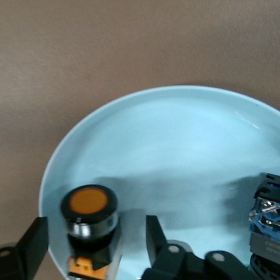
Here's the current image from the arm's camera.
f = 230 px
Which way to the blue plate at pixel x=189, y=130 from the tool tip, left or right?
Right.
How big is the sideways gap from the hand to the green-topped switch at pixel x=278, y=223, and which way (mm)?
97 millimetres right.
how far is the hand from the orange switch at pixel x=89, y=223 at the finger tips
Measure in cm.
3.6 centimetres.
